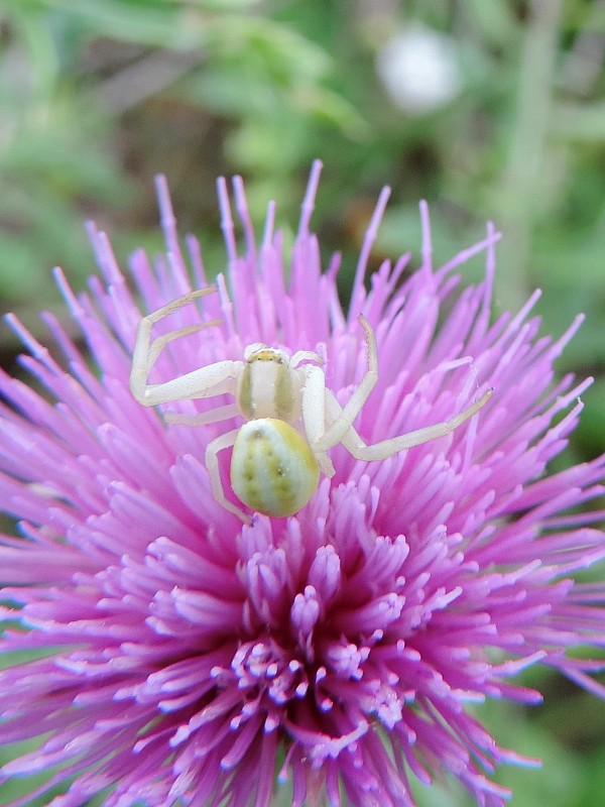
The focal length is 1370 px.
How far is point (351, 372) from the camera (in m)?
0.06
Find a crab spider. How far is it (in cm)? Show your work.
Position in the image: (272, 414)
Opposite edges: (133, 368), (454, 429)
Size in pixels = sqrt((454 - 133)^2 + (429 - 368)^2) = 327 px
Physical size: about 1.3 cm
Depth = focal length * physical size / size in pixels = 1370 * 1.3 / 327 = 5.4 cm
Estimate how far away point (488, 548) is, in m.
0.05
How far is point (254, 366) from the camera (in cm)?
5.5
